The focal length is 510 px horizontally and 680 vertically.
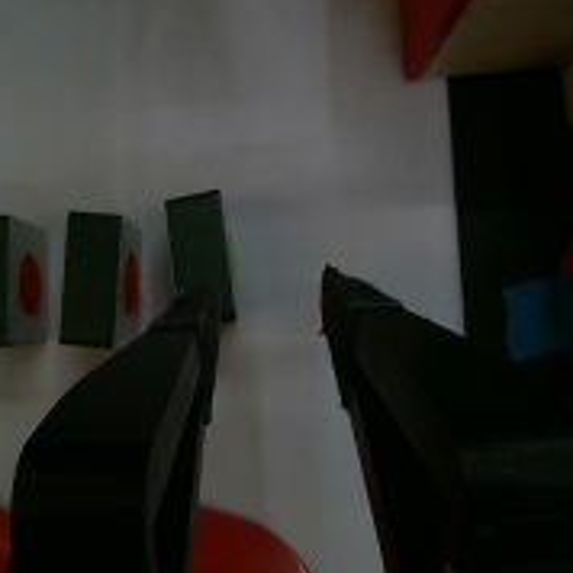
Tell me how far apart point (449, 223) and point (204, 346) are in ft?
0.480

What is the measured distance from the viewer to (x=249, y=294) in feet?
0.728

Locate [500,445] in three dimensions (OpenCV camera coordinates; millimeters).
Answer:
(31, 17, 76)

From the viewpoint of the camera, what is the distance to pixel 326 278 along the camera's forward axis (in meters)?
0.139

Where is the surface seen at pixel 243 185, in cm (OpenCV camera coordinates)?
(-2.0, -3.4, 22.4)

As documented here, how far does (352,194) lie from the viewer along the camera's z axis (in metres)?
0.228

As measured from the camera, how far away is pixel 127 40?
0.223m

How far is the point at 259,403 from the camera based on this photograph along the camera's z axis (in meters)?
0.220

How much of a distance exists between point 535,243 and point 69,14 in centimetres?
22.8

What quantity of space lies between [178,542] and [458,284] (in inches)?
6.45

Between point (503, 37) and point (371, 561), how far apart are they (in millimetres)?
169

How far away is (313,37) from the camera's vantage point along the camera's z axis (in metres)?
0.230

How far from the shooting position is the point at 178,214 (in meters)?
0.189

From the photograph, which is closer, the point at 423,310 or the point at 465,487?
the point at 465,487

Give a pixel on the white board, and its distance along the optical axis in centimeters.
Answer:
(156,56), 22.4 centimeters

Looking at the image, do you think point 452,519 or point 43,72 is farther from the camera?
point 43,72

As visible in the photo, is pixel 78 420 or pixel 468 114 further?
pixel 468 114

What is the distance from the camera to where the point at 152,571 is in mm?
75
